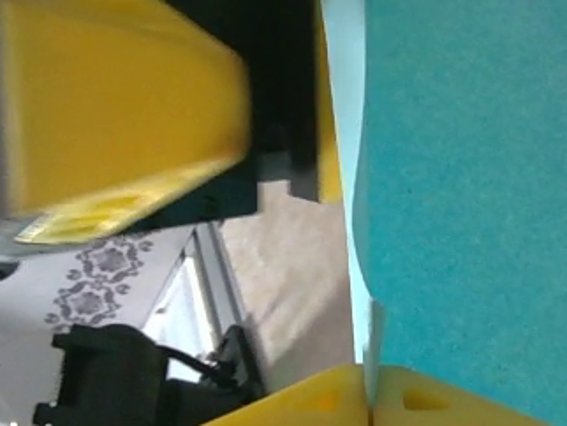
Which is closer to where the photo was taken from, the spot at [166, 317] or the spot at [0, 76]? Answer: The spot at [0, 76].
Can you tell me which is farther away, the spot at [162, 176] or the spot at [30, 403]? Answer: The spot at [30, 403].
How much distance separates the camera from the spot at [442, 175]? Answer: Around 131 millimetres.
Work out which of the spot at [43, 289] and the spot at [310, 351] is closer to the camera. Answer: The spot at [310, 351].
